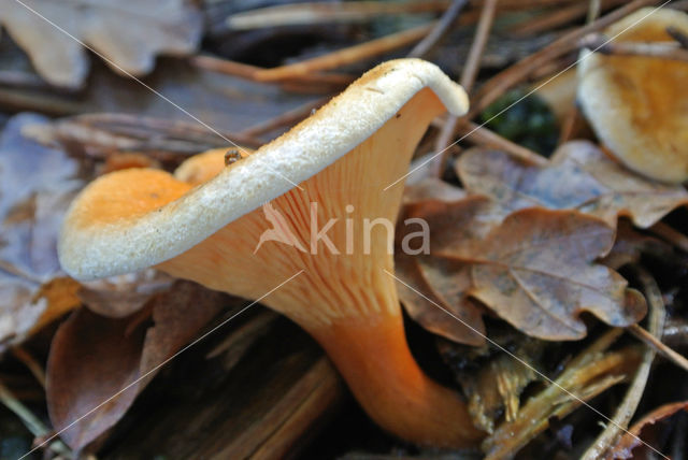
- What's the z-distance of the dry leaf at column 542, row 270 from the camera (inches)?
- 4.5 in
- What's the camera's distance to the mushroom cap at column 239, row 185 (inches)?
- 3.1 in
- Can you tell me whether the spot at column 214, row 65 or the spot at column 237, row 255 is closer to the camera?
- the spot at column 237, row 255
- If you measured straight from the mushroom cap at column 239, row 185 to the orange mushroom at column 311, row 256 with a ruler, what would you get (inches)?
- 0.8 in
